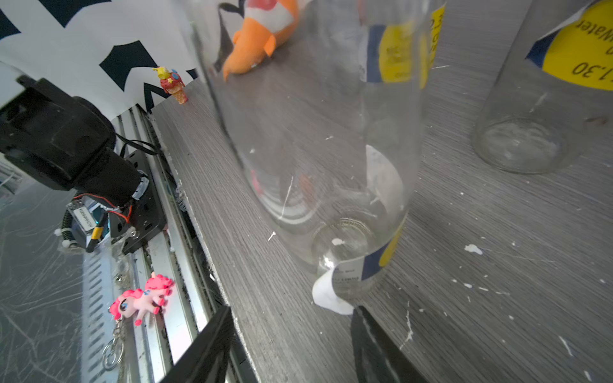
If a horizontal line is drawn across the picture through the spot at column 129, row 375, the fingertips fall above it.
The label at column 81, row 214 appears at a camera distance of 0.292 metres.
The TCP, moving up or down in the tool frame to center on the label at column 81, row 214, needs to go 0.067 metres down.
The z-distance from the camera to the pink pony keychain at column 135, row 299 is 0.216 metres.
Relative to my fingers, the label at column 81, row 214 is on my left.
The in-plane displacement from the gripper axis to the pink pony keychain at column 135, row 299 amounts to 0.162 metres left and 0.098 metres down.
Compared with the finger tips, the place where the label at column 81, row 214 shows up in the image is higher.
